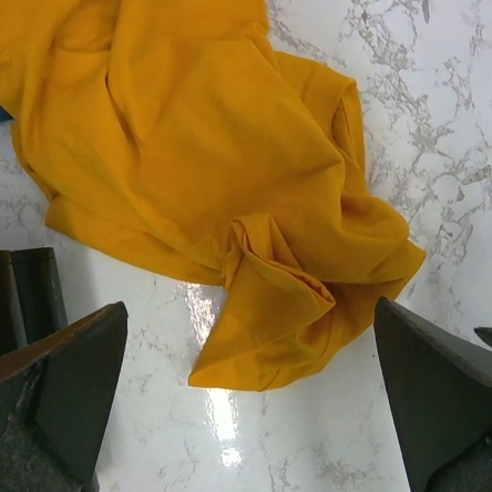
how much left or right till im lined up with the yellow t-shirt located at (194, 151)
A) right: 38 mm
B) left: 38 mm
B
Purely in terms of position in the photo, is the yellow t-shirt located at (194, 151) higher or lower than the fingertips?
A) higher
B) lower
A
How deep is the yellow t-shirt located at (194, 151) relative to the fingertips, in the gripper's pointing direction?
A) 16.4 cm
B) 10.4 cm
A
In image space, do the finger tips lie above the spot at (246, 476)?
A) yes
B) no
A
